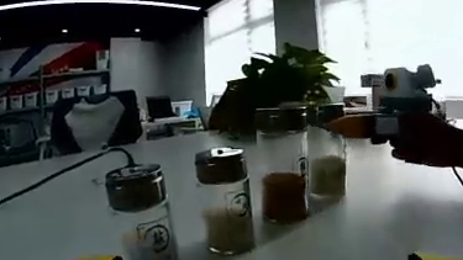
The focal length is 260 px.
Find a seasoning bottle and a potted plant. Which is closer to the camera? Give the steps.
Seasoning bottle: at (222, 174), depth: about 20.2 cm
Potted plant: at (296, 78), depth: about 93.7 cm
Compare the depths: 20.2 < 93.7
Answer: seasoning bottle
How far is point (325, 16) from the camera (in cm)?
252.8
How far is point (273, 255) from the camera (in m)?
0.21
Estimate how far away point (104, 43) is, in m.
4.19
